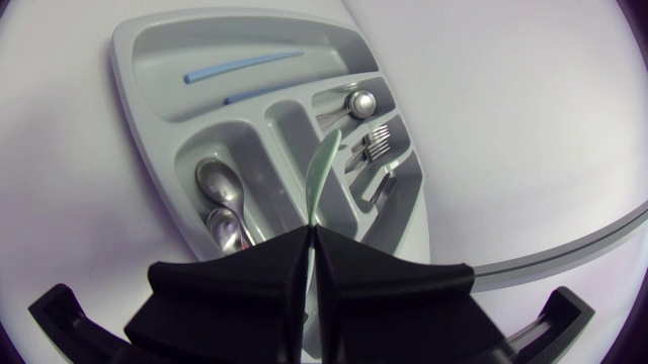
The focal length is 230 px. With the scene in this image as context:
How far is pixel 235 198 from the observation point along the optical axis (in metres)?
0.147

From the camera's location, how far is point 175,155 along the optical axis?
0.106 m

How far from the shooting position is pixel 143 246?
10.3 cm

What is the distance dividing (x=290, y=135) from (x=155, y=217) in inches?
4.74

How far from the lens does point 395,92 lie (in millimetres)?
589

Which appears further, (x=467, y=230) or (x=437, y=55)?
(x=467, y=230)

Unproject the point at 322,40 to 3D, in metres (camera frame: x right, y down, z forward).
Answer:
(0.011, -0.188, 0.296)

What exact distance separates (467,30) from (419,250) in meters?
0.558

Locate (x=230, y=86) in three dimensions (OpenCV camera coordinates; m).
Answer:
(-0.073, -0.073, 0.181)

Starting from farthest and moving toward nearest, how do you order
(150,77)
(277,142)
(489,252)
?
1. (489,252)
2. (277,142)
3. (150,77)

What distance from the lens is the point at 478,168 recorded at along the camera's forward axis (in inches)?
21.36

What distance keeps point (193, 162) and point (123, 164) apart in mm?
50

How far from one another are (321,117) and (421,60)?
42.9 cm

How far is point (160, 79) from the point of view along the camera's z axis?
13.0 centimetres

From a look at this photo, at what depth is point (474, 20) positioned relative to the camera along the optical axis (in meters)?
0.384

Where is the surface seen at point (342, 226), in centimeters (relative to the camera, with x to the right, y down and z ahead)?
(2.5, 5.0, 20.0)

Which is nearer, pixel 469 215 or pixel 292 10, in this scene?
pixel 292 10

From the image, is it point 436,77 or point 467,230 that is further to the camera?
point 467,230

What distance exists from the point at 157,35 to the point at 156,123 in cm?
6.9

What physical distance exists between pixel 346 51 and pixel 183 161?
0.324 metres

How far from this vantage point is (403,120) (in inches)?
14.43

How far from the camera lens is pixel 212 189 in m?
0.137

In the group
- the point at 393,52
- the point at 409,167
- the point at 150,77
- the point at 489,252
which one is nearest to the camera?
the point at 150,77
